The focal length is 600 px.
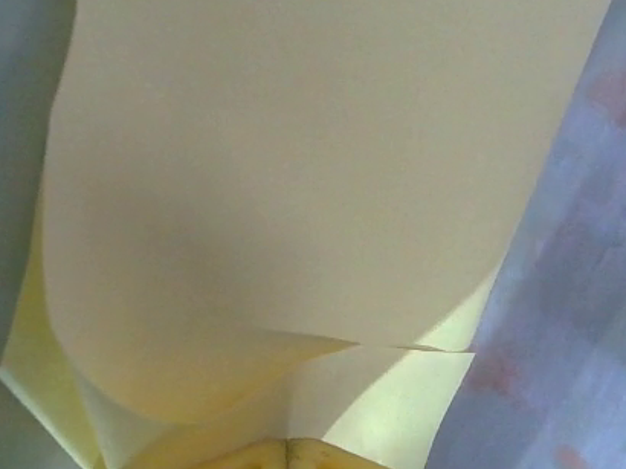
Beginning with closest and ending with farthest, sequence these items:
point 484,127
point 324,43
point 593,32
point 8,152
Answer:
point 8,152, point 324,43, point 484,127, point 593,32

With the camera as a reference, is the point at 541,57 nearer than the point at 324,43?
No

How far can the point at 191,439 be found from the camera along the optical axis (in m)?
0.078

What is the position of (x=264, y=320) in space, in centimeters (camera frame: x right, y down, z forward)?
(-0.7, 1.2, 8.3)

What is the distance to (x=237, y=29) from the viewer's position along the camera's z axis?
0.221 feet

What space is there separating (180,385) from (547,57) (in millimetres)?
102

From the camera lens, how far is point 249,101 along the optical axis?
0.234 feet

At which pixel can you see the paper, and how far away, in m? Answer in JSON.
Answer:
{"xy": [342, 109], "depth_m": 0.084}

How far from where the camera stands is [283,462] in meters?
0.080

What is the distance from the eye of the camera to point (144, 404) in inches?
2.78

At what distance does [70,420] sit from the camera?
2.50 inches

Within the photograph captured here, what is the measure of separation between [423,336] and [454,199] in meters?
0.027

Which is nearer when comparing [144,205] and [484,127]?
[144,205]

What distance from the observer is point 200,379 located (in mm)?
77

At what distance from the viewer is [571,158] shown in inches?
6.16

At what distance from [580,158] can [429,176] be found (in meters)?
0.076

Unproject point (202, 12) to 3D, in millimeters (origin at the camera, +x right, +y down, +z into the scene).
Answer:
(-12, -24, 63)

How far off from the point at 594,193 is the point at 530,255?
4.1 centimetres
